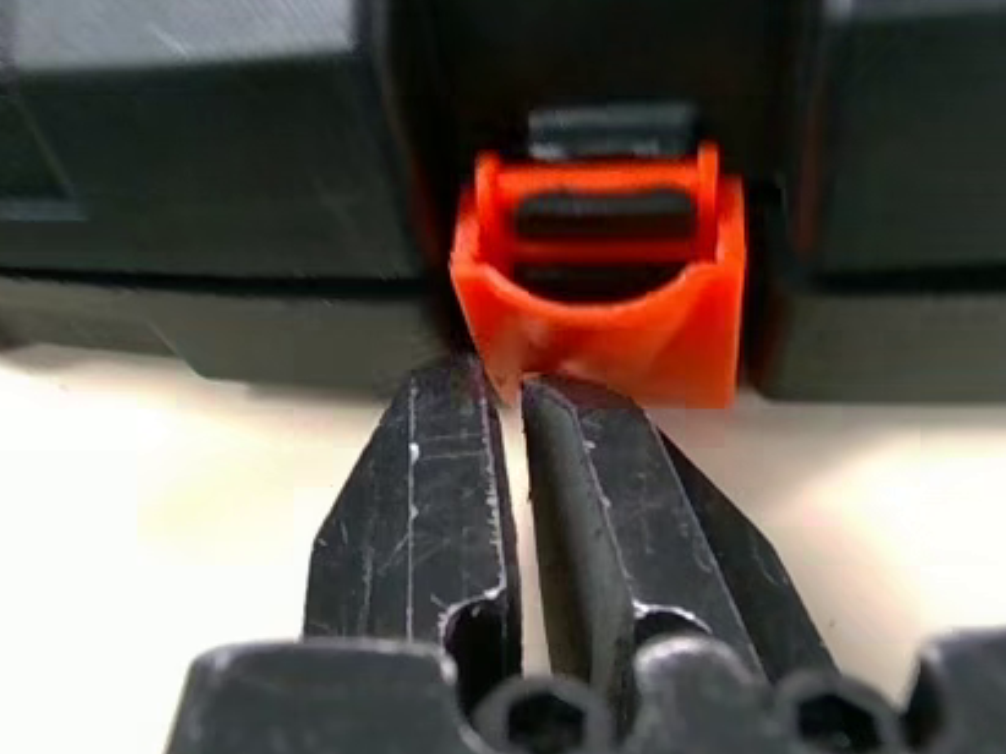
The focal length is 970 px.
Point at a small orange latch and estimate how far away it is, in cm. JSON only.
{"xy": [593, 270], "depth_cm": 9.4}
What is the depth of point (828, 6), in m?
0.071
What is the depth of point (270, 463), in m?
0.131
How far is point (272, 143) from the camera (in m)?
0.088
